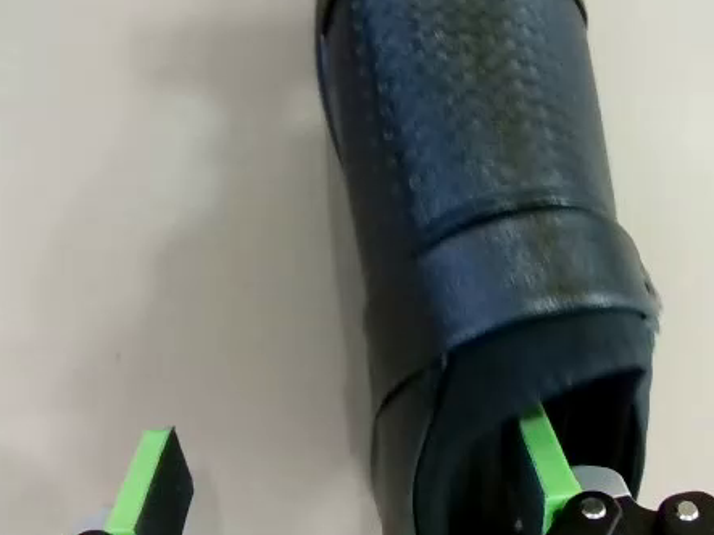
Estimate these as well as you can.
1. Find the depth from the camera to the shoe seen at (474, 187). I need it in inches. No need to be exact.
5 in.
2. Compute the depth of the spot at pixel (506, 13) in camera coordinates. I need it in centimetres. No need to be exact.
14 cm.
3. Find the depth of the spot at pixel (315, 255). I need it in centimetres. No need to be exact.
19 cm.
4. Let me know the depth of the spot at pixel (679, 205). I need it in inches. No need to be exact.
9 in.
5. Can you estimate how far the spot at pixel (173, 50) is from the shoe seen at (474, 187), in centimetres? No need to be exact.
10 cm.
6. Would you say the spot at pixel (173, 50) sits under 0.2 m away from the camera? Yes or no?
Yes.
